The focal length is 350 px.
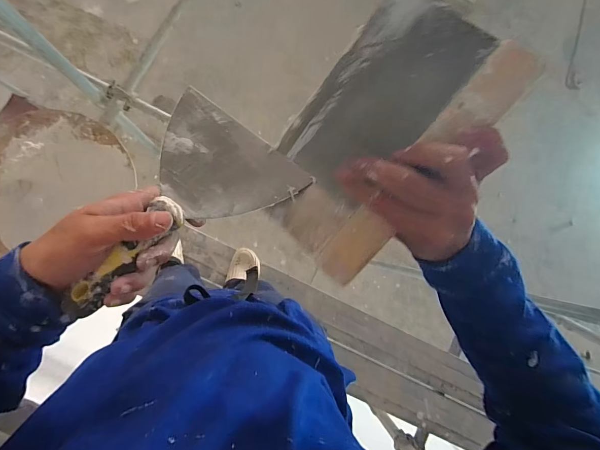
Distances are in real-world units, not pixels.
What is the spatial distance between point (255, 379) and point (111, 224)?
180 mm

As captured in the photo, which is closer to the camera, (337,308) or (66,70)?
(66,70)

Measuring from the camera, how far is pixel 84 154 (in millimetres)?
1244

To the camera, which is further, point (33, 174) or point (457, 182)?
point (33, 174)

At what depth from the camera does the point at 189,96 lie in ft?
0.989

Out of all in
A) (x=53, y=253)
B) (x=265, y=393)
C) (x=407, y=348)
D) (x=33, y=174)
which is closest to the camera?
(x=53, y=253)

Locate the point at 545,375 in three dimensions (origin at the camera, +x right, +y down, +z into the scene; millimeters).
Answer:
(201, 122, 309)

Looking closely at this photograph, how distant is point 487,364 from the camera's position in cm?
33.6

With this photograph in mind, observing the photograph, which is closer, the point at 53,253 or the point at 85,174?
the point at 53,253

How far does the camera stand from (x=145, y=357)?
32.8 centimetres

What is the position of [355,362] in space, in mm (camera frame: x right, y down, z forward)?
(215, 538, 1429)

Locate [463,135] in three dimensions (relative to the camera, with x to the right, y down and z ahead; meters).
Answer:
(0.106, -0.059, 0.231)

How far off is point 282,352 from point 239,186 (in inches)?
8.05

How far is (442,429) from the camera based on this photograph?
142.9 centimetres

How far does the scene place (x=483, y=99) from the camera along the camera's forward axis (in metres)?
0.232

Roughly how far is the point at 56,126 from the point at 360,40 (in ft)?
4.470

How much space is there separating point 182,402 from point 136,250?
11.7cm

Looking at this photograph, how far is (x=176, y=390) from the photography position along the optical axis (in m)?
0.274

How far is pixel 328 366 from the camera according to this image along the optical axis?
0.453 metres

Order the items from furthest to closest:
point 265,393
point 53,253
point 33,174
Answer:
point 33,174
point 265,393
point 53,253

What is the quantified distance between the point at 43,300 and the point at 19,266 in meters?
0.029

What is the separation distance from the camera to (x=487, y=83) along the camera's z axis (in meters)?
0.229

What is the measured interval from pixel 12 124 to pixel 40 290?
133.7cm
